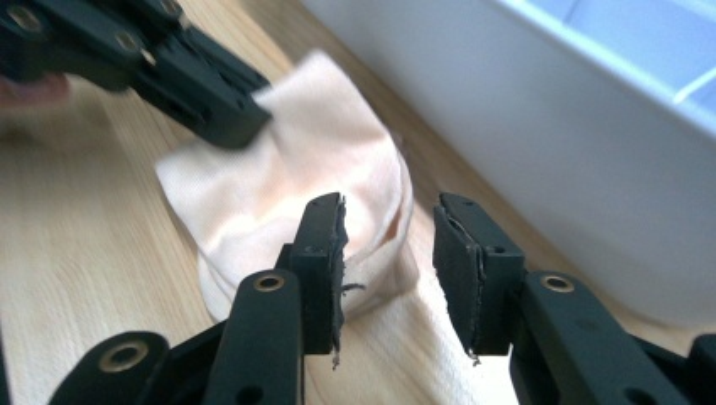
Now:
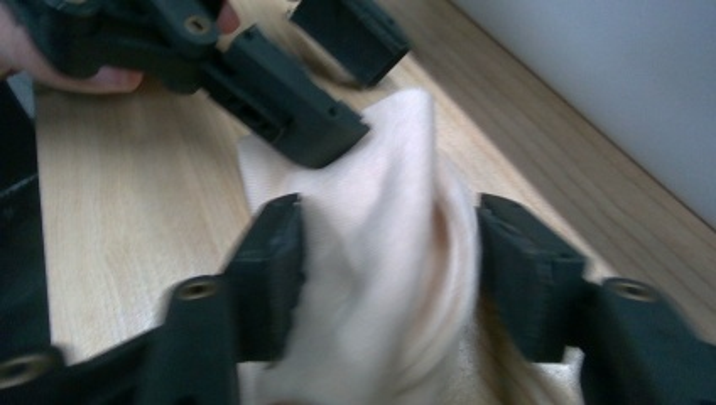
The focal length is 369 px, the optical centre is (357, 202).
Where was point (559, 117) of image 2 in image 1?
[432, 146]
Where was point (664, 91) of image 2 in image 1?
[482, 129]
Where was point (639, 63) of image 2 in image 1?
[466, 110]
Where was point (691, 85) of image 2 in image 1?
[492, 126]
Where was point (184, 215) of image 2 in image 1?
[132, 232]
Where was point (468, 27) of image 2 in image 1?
[368, 77]
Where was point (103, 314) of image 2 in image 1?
[56, 322]
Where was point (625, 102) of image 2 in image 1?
[466, 135]
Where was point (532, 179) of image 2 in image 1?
[412, 192]
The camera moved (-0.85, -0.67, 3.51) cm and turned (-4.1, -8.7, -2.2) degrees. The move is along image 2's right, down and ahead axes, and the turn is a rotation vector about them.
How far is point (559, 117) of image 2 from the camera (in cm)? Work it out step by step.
Match in image 1: (432, 146)
Lens distortion: small
With the camera's turn undone = (432, 146) rotated by (4.1, 8.7, 2.2) degrees = (497, 120)
Shift in x = 497 − 559 = -62 px
Pixels from centre = 497 − 357 = 140 px
Depth = (focal length × move right − pixels from centre × move ahead) ÷ shift = (369 × (-0.85) − 140 × 3.51) ÷ (-62) = (-313.65 − 491.4) ÷ (-62) = -805.05 ÷ (-62) = 13.0 cm
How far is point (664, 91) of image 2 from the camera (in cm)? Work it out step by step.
Match in image 1: (482, 129)
Lens distortion: small
With the camera's turn undone = (482, 129) rotated by (4.1, 8.7, 2.2) degrees = (555, 102)
Shift in x = 555 − 664 = -109 px
Pixels from centre = 555 − 357 = 198 px
Depth = (focal length × move right − pixels from centre × move ahead) ÷ shift = (369 × (-0.85) − 198 × 3.51) ÷ (-109) = (-313.65 − 694.98) ÷ (-109) = -1008.63 ÷ (-109) = 9.3 cm
